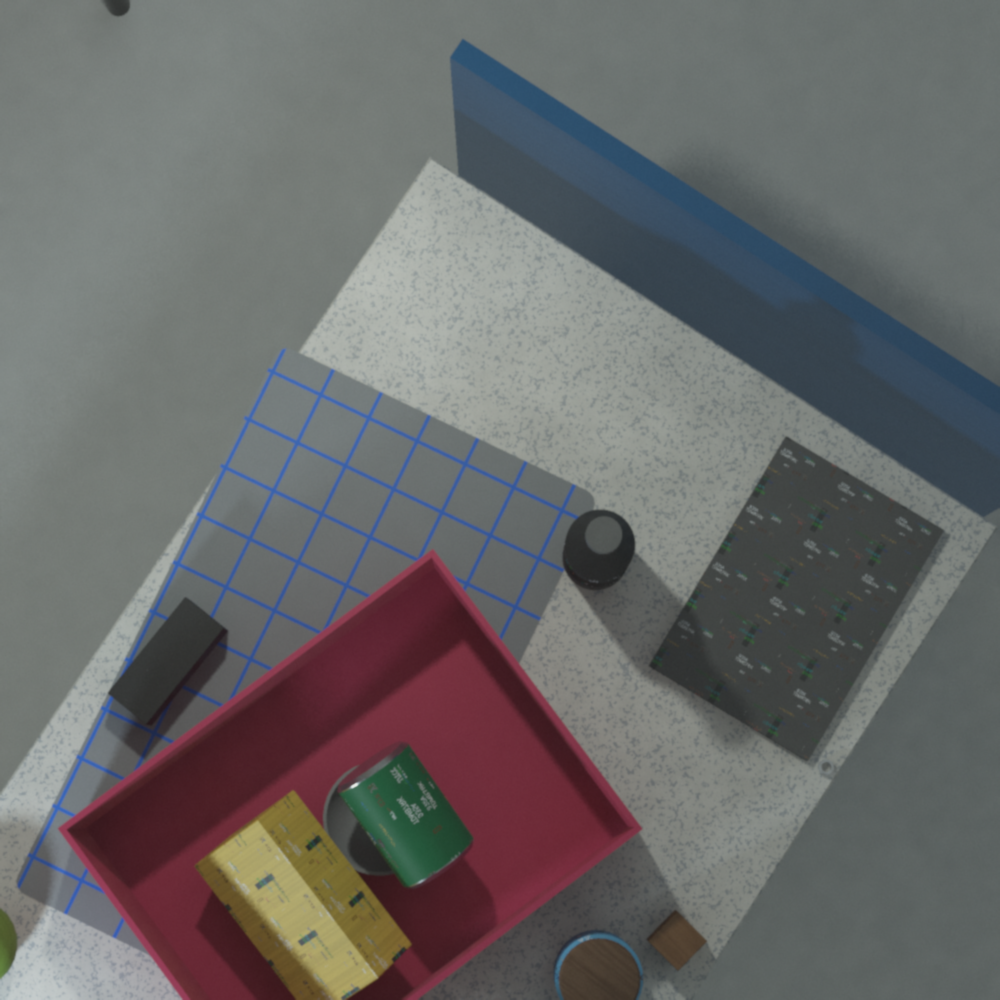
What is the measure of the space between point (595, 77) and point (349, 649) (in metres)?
1.079

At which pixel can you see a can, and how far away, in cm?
[406,815], 253.8 cm

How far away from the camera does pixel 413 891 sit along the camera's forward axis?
2640 millimetres

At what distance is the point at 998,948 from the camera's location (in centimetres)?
339.6

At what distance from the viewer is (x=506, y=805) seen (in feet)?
8.687

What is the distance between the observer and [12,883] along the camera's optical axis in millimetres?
2645

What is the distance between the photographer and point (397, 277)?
2.700 metres

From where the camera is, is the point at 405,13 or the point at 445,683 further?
the point at 405,13

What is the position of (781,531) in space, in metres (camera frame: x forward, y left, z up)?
(2.667, -0.253, -0.028)

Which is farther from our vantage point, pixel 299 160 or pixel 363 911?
pixel 299 160

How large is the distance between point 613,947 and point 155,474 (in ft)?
3.702

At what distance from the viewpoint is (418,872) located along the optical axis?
2.545m

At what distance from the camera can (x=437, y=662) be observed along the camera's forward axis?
266.1 cm

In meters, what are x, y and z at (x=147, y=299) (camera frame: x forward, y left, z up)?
(3.473, 0.413, 0.235)

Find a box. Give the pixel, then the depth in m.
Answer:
[303, 904], 2.540 m

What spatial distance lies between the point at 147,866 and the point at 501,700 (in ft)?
1.144

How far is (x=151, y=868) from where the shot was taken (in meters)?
2.643

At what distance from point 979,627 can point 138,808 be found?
118.6 centimetres
